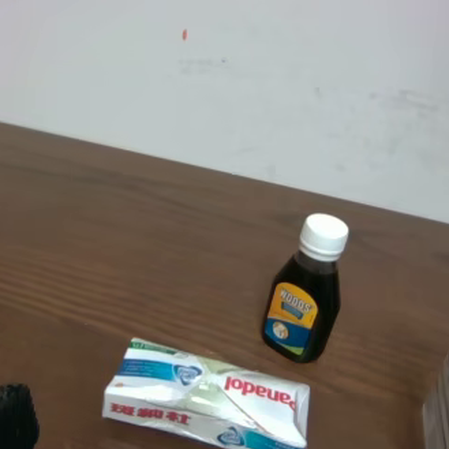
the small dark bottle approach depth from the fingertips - 7.6 inches.
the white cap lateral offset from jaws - 2.2 inches to the right.
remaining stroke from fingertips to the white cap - 7.6 inches.
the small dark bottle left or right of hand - Right.
